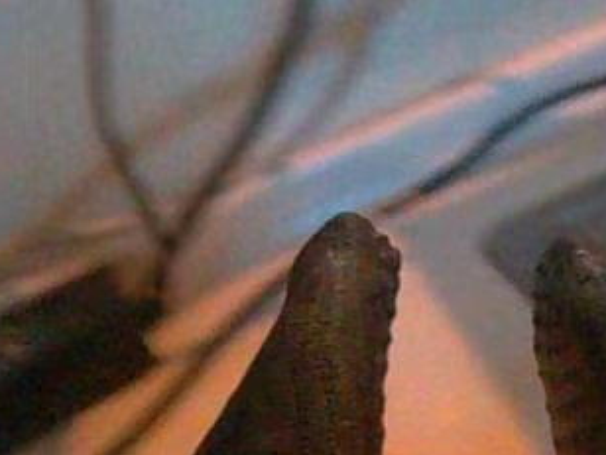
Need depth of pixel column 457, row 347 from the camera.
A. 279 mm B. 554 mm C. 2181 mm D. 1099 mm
A
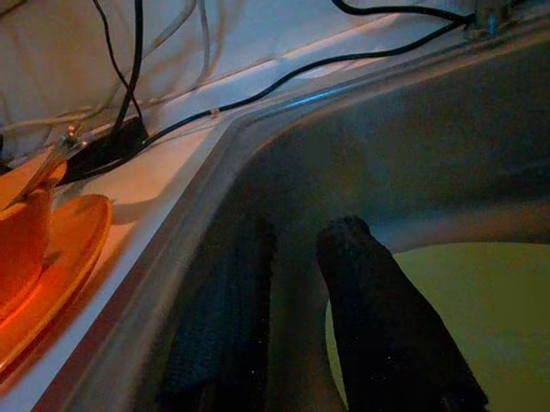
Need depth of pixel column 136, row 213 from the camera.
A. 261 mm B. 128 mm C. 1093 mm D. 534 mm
A
